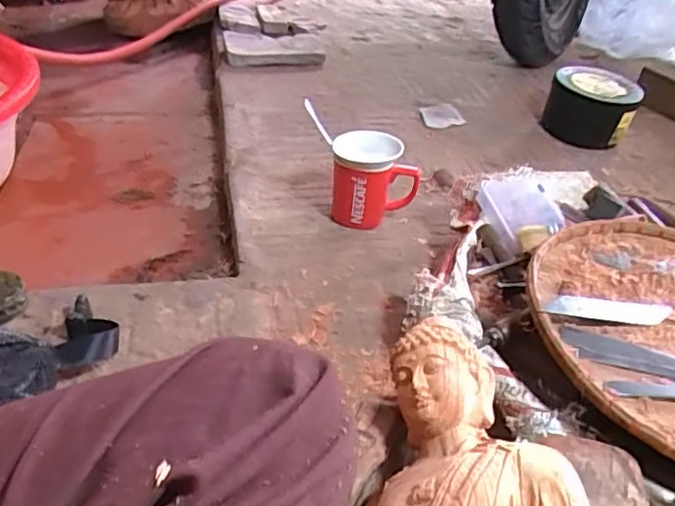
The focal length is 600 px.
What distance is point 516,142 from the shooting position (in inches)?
41.11

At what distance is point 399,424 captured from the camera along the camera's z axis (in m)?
0.412

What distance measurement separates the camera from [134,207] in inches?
34.34

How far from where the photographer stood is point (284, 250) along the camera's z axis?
74.9 cm

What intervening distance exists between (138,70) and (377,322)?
1038mm

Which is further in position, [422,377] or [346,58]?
[346,58]

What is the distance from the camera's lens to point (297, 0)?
1.968 m

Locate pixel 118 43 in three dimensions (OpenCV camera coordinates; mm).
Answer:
(-538, -517, 1476)

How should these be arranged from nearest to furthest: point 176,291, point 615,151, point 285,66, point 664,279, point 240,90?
point 664,279, point 176,291, point 615,151, point 240,90, point 285,66

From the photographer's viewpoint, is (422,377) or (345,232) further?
(345,232)

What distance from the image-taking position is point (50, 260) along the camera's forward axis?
0.774 meters

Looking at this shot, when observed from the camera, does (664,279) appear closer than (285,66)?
Yes

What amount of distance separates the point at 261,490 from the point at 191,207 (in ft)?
2.083

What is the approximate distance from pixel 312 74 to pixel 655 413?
1002mm

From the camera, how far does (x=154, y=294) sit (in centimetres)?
65.3

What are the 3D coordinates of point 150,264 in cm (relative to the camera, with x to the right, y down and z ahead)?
(-23.6, 1.4, 75.8)

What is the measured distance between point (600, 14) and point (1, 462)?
5.322ft

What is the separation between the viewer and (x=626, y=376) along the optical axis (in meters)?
0.470

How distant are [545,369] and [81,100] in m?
1.005

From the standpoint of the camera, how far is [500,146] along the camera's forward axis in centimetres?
102.9

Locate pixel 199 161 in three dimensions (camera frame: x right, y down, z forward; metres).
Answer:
(-0.231, -0.153, 1.003)

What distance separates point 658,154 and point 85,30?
4.580 ft

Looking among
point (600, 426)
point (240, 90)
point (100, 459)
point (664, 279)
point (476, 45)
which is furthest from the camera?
point (476, 45)
